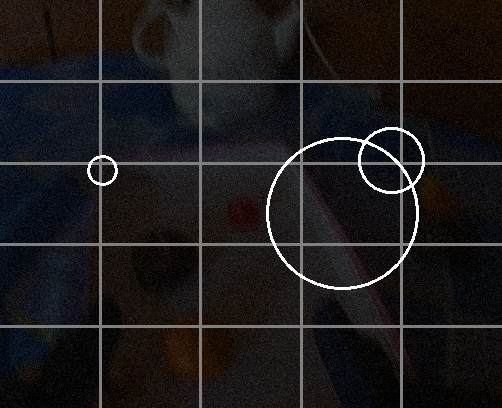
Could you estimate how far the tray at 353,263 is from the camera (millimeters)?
Somewhere near 239 millimeters.
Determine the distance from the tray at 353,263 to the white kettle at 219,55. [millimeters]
The distance is about 285 millimeters.
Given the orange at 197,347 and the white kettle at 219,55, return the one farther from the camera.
The white kettle is farther.
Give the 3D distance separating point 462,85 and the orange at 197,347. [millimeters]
570 millimeters or so.
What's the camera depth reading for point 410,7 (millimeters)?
Close to 445 millimeters.
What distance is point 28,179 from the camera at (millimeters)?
Somewhere near 327 millimeters.
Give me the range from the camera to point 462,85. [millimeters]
That's 482 millimeters.
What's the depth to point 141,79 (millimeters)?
The depth is 534 millimeters.
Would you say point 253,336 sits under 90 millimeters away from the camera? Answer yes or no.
No
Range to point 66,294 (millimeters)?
218 millimeters from the camera.
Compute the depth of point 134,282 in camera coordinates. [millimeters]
246 millimeters, roughly.
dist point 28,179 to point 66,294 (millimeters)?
Around 184 millimeters, point to point.
